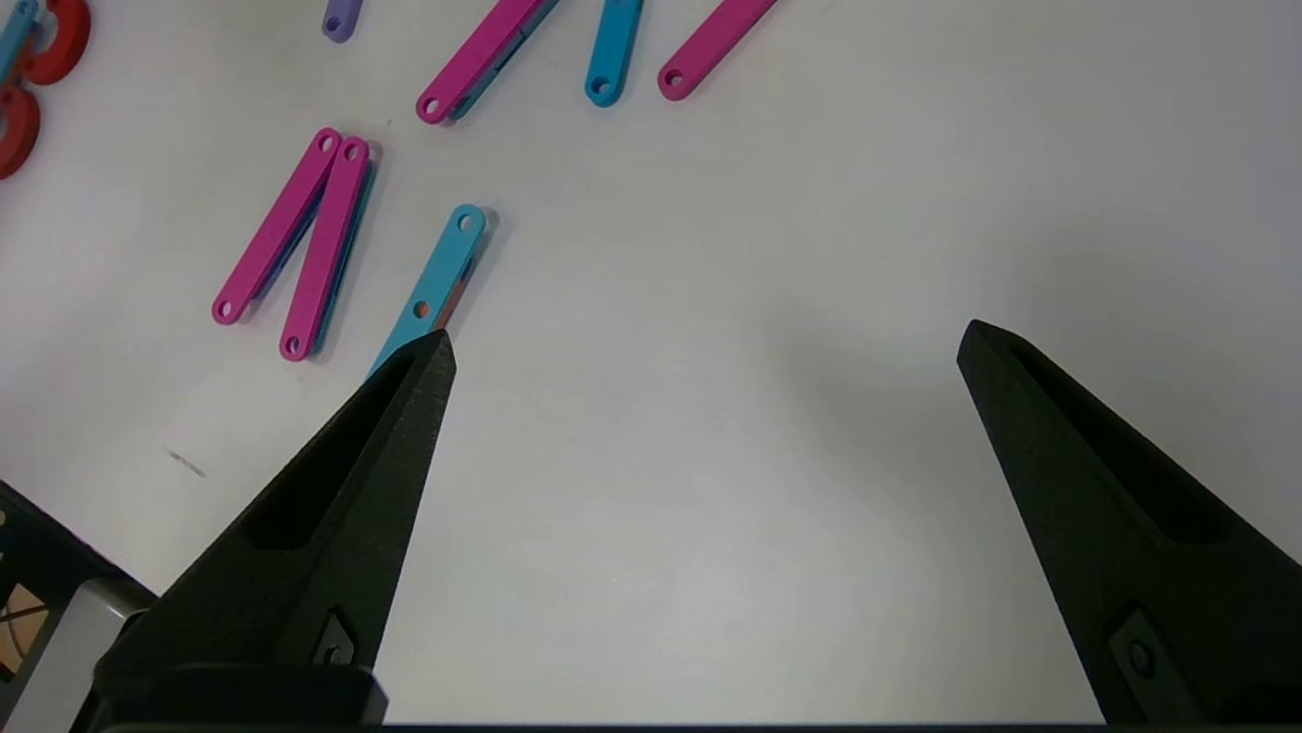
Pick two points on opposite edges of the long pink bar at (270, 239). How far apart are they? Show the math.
Real size ≈ 13.0 cm
Endpoints: (220, 323), (337, 132)
Size in pixels = sqrt((337 - 220)^2 + (323 - 132)^2) = 224 px
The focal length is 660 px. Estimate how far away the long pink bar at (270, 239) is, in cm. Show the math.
Distance = focal length * real size / size in pixels = 660 * 13.0 / 224 = 38.3 cm
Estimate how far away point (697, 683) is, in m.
0.280
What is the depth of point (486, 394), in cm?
33.2
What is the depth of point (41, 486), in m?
0.416
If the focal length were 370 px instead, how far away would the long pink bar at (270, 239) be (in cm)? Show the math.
Distance = focal length * real size / size in pixels = 370 * 13.0 / 224 = 21.5 cm
